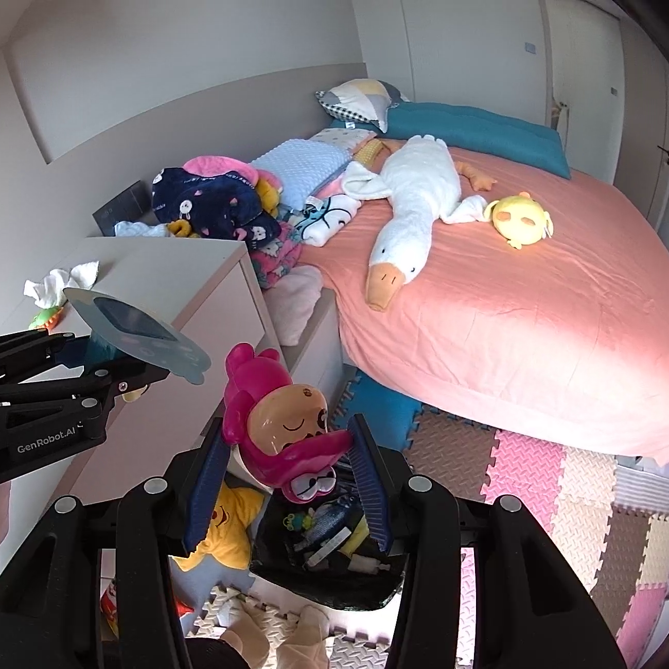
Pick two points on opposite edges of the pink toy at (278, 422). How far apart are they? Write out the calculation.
True span ≈ 3.7 cm
Endpoints: (243, 461), (312, 387)
Span in pixels = √((312 - 243)² + (461 - 387)²) = 101 px
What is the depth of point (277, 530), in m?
0.70
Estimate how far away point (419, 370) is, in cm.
81.5
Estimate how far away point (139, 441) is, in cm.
32.0
